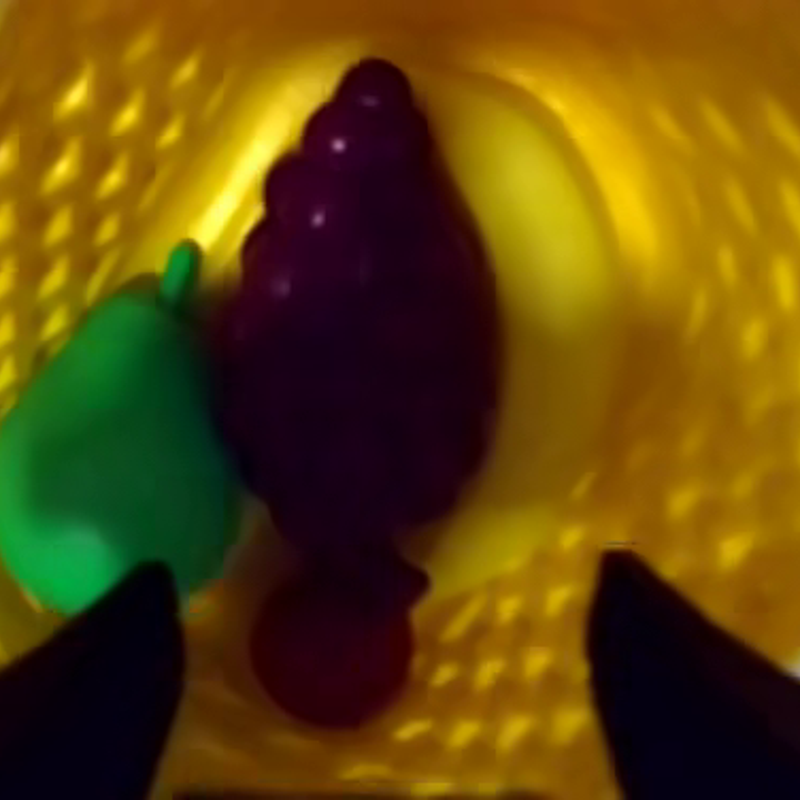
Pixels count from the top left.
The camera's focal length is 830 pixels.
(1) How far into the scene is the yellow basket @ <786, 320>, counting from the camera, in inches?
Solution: 7.0 inches
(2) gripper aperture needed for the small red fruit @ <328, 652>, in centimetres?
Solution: 4.2 centimetres
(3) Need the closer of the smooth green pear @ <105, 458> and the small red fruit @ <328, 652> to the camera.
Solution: the smooth green pear
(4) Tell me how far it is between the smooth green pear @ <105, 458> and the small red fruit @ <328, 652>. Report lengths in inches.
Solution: 3.0 inches
